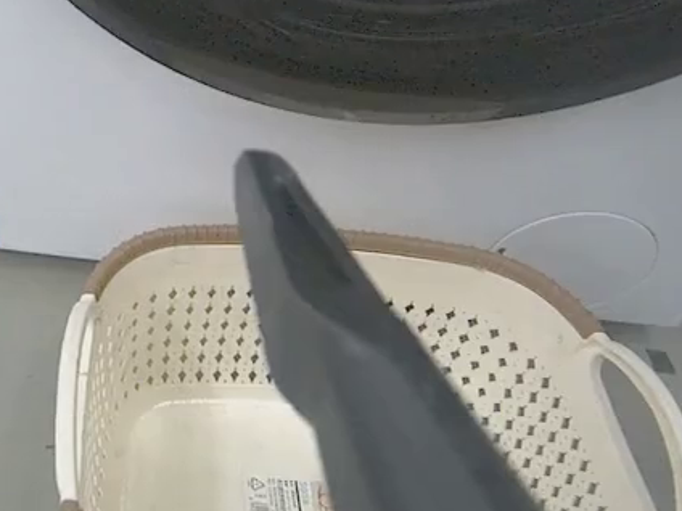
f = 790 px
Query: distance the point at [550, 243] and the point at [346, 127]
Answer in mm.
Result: About 184mm.
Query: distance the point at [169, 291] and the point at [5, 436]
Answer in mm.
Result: About 163mm.
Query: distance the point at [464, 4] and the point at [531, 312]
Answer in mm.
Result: About 205mm.
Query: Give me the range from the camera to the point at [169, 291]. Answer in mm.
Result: Approximately 512mm.
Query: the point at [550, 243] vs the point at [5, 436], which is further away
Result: The point at [550, 243] lies farther out.
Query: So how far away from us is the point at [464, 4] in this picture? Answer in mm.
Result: I'd estimate 422mm.
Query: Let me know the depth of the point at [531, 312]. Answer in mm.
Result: 542mm or so.
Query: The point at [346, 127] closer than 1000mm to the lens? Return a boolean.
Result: True
